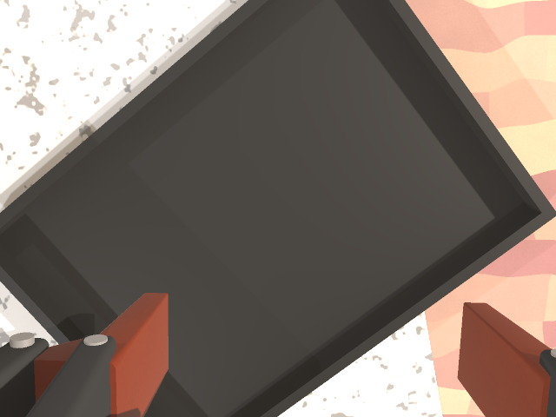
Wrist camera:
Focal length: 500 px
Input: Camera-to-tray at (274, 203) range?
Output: 24.6 cm.
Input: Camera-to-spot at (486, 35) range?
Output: 23.4 cm.
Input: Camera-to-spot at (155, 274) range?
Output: 25.3 cm.
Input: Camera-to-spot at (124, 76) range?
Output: 23.9 cm.
